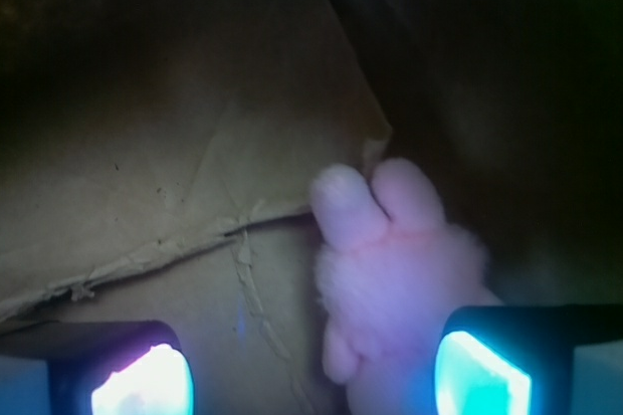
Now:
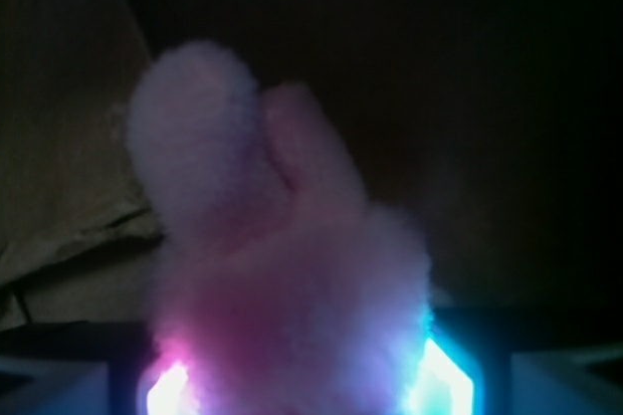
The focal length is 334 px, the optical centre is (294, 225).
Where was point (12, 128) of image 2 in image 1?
[210, 98]
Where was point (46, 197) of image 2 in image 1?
[228, 139]
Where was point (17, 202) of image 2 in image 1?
[211, 139]
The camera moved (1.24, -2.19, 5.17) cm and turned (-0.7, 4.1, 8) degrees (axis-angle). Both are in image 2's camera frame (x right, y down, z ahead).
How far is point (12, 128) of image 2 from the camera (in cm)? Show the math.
Match in image 1: (210, 98)
Lens distortion: too large to triangulate
Depth by eye ≈ 6.2 cm
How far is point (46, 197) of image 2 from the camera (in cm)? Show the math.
Match in image 1: (228, 139)
Lens distortion: too large to triangulate
Depth by eye ≈ 6.1 cm
